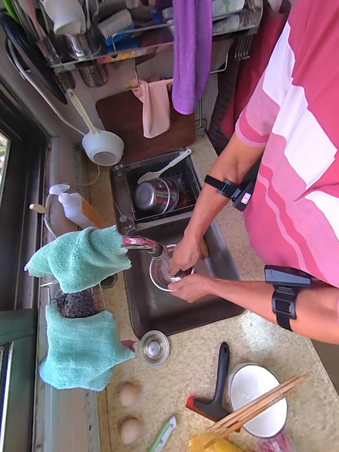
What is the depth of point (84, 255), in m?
0.185
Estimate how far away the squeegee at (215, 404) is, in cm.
42.2
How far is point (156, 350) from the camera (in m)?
0.442
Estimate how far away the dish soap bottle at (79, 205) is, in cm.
50.3
